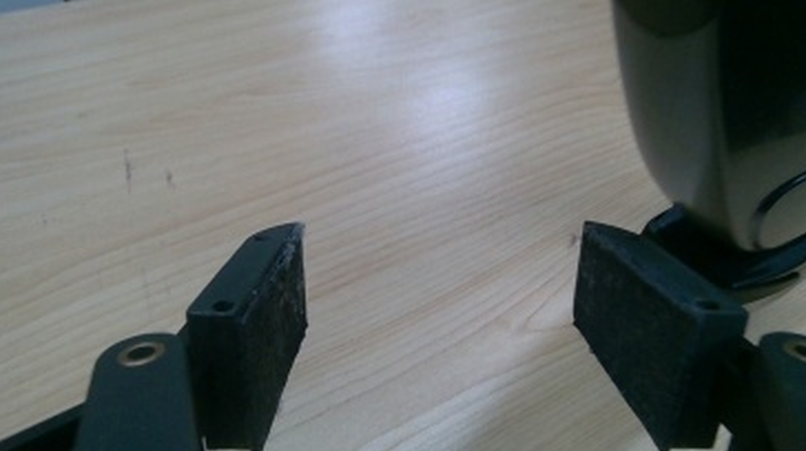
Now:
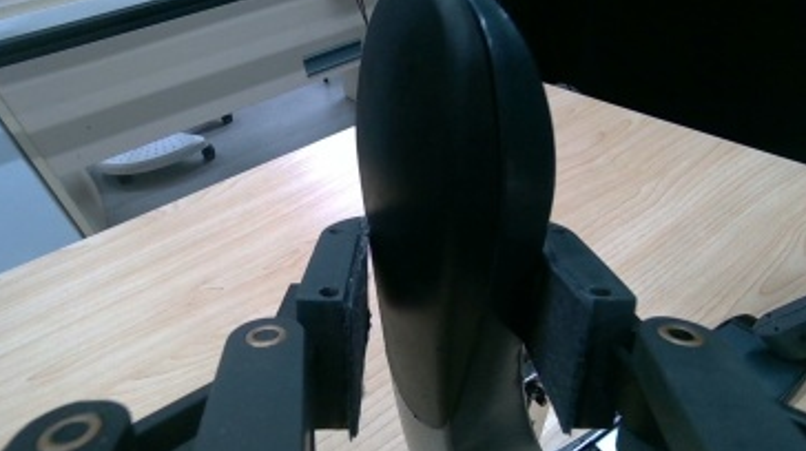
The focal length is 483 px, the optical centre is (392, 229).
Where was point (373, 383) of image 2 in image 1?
[524, 123]
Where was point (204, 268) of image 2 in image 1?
[310, 19]
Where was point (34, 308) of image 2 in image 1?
[118, 31]
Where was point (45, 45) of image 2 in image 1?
out of view
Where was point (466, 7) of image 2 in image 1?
moved
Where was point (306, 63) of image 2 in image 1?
out of view
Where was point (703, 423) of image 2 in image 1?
on the gripper
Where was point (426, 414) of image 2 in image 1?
on the gripper
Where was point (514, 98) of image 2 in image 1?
moved
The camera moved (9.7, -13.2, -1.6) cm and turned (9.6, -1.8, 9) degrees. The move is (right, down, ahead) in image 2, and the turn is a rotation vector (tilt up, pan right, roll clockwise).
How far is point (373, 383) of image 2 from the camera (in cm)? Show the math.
Match in image 1: (524, 123)
Lens distortion: small
Without the rotation = (524, 123) rotated by (-9.6, 1.8, -9) degrees = (525, 185)
Disparity in y = 185 - 383 = -198 px
Pixels from centre = 185 - 229 = -44 px
Depth = (focal length * move down - pixels from centre * move ahead) / disparity = (483 * (-13.2) - (-44) * (-1.6)) / (-198) = (-6375.6 - 70.4) / (-198) = -6446 / (-198) = 32.6 cm
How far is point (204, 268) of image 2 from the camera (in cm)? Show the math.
Match in image 1: (310, 19)
Lens distortion: small
Without the rotation = (310, 19) rotated by (-9.6, 1.8, -9) degrees = (306, 123)
Disparity in y = 123 - 268 = -145 px
Pixels from centre = 123 - 229 = -106 px
Depth = (focal length * move down - pixels from centre * move ahead) / disparity = (483 * (-13.2) - (-106) * (-1.6)) / (-145) = (-6375.6 - 169.6) / (-145) = -6545.2 / (-145) = 45.1 cm
